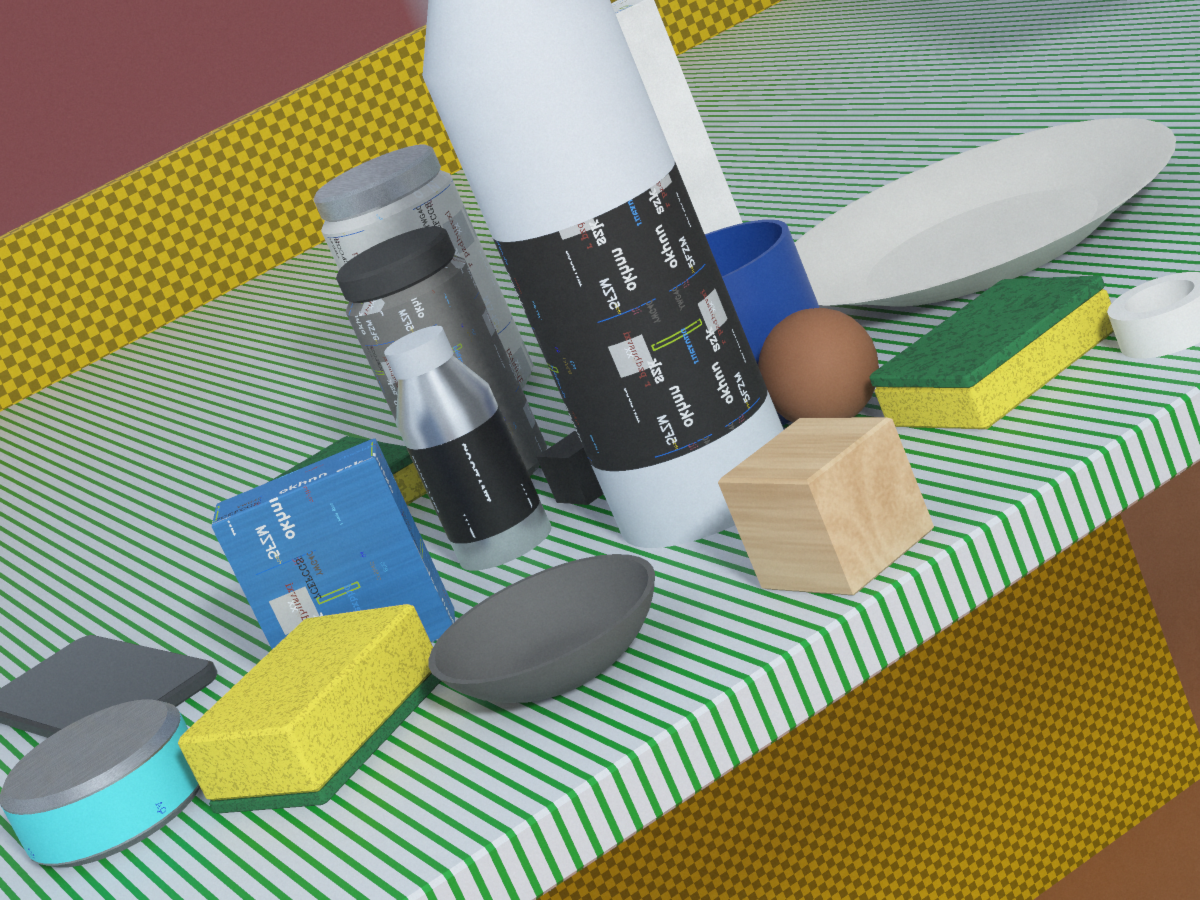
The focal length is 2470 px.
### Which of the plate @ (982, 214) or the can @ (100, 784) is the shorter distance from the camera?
The can

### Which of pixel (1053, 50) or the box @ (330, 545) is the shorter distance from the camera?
The box @ (330, 545)

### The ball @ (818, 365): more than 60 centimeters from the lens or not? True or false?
True

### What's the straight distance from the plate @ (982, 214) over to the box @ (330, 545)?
46.1 centimeters

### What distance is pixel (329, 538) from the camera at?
109.9 centimeters

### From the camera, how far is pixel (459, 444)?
115.5 centimeters

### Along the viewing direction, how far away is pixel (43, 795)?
103.5 centimeters

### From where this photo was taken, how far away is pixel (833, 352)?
113.7 centimeters

